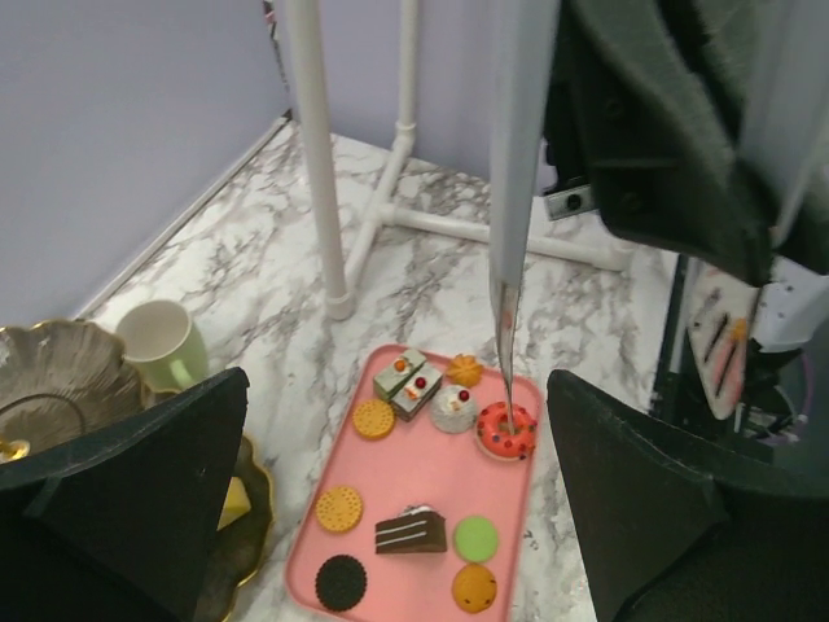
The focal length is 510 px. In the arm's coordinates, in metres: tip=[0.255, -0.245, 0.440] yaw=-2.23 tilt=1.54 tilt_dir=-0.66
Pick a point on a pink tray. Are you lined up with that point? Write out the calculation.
Pink tray: at (408, 486)
Where the gripper would land, going straight down: (400, 610)
Error right in the picture ~ 0.007 m
Error up in the picture ~ 0.119 m
Picture right, in the arm's axes = (cos(yaw), sin(yaw)) = (cos(-2.23), sin(-2.23)) = (-0.612, -0.790)
Picture up, in the arm's axes = (-sin(yaw), cos(yaw)) = (0.790, -0.612)
Move = error right * picture right + error up * picture up = 0.007 * (-0.612, -0.790) + 0.119 * (0.790, -0.612) = (0.090, -0.078) m
Goal = tip + move = (0.255, -0.245) + (0.090, -0.078) = (0.345, -0.323) m
Length of the move = sqrt(0.090**2 + (-0.078)**2) = 0.119 m
Lined up (within 0.02 m)? 0.119 >= 0.02, so no
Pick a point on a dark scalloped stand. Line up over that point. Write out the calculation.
Dark scalloped stand: at (52, 376)
Where the gripper would land, going straight down: (400, 610)
Error right in the picture ~ -0.241 m
Error up in the picture ~ 0.104 m
Picture right, in the arm's axes = (cos(yaw), sin(yaw)) = (cos(-2.23), sin(-2.23)) = (-0.612, -0.790)
Picture up, in the arm's axes = (-sin(yaw), cos(yaw)) = (0.790, -0.612)
Move = error right * picture right + error up * picture up = -0.241 * (-0.612, -0.790) + 0.104 * (0.790, -0.612) = (0.230, 0.127) m
Goal = tip + move = (0.255, -0.245) + (0.230, 0.127) = (0.485, -0.118) m
Length of the move = sqrt(0.230**2 + 0.127**2) = 0.263 m
Lined up before the move (within 0.02 m)? 0.263 >= 0.02, so no
